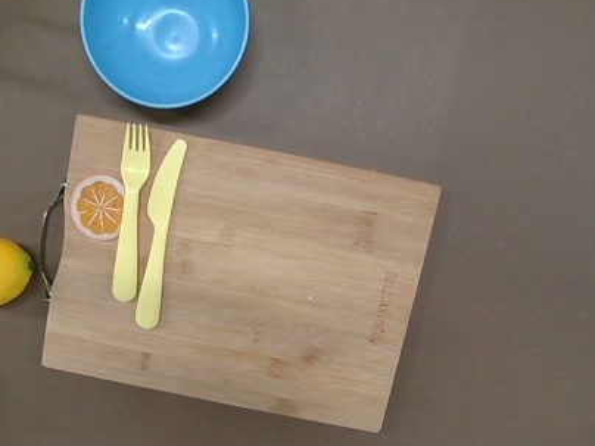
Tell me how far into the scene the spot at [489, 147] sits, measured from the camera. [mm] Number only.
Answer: 536
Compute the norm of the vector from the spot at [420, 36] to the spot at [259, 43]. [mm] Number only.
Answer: 140
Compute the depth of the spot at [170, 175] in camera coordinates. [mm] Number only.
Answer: 500
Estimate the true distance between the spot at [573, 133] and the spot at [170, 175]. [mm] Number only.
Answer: 361
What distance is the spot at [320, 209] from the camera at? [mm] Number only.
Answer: 515
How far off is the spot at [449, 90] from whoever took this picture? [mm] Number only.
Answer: 529
